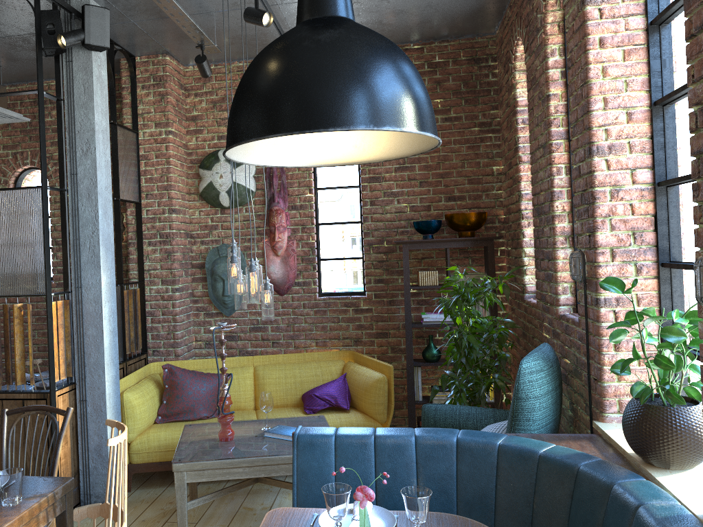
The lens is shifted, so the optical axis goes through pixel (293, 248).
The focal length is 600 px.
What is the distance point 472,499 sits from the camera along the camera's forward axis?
2.42 meters

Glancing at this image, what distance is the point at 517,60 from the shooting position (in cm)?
422

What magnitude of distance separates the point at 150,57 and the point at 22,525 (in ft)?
12.8

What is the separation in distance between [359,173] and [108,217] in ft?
7.20

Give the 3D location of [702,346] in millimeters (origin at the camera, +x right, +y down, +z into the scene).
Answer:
(1153, 279, 1706)

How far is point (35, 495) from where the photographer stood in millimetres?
2328

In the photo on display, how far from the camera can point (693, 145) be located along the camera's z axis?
171cm

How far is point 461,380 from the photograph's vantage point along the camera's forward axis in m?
3.71

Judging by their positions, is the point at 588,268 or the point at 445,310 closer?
the point at 588,268

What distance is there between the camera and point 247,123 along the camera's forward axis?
1.32m

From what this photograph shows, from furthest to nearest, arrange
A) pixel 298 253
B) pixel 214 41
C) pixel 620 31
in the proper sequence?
pixel 298 253
pixel 214 41
pixel 620 31

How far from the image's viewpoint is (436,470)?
250 cm

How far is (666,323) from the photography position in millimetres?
2560

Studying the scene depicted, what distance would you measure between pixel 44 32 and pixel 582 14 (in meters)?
3.07

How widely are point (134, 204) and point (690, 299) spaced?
4030 millimetres

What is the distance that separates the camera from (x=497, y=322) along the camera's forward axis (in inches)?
149

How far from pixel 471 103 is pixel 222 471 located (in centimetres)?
345

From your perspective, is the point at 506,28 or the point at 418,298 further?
the point at 418,298

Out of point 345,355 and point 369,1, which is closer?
point 369,1

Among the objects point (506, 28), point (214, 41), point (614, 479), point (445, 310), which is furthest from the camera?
point (214, 41)

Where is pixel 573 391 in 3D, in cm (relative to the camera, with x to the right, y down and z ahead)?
(143, 73, 308)

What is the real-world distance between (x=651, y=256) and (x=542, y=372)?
2.25 ft

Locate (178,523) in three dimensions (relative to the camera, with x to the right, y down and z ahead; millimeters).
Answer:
(-623, 1499, 3292)
